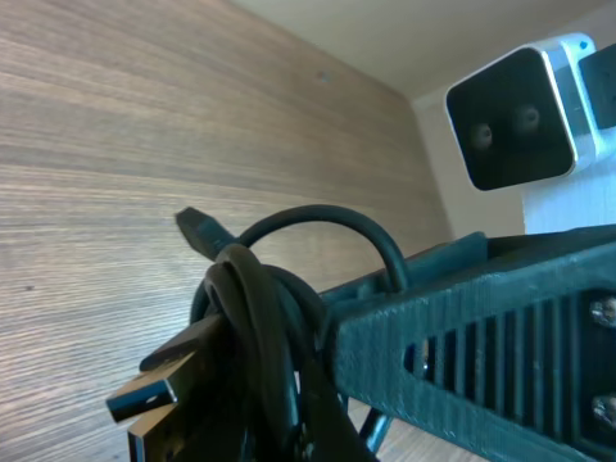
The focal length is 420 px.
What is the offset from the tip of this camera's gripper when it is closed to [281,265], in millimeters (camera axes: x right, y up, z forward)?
(-20, 0, 325)

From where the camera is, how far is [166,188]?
1.099 feet

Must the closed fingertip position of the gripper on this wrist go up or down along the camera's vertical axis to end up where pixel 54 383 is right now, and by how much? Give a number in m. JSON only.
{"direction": "down", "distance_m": 0.054}

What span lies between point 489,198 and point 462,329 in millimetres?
797

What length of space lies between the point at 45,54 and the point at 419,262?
301 millimetres

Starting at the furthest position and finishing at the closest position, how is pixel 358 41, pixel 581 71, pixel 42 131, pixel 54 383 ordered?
pixel 358 41 → pixel 42 131 → pixel 54 383 → pixel 581 71

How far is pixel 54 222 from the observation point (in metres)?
0.26

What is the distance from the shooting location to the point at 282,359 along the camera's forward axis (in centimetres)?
8.1

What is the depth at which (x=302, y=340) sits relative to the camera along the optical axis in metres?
0.09

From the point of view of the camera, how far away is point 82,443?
233 millimetres

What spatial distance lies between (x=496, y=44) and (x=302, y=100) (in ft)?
1.43

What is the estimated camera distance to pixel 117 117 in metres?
0.32

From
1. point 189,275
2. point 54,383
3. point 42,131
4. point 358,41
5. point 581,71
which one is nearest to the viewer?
point 581,71

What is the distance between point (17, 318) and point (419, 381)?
23.5cm

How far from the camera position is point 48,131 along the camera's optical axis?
0.27 metres

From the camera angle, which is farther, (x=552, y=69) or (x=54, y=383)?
(x=54, y=383)

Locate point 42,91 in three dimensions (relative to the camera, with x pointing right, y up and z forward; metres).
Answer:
(-0.183, 0.096, 0.275)

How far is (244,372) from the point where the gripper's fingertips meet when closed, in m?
0.02

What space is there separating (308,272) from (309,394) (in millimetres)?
375

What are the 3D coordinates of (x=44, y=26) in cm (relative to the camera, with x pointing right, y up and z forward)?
(-19.2, 15.0, 28.9)

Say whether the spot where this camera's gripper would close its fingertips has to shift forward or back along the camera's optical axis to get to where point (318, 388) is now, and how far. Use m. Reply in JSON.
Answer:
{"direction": "back", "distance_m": 0.019}

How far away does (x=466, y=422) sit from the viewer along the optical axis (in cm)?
8.8

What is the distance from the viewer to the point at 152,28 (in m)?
0.37

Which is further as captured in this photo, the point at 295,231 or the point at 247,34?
the point at 247,34

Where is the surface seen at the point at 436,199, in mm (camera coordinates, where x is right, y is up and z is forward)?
(255, 62, 844)

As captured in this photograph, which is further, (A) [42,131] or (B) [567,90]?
(A) [42,131]
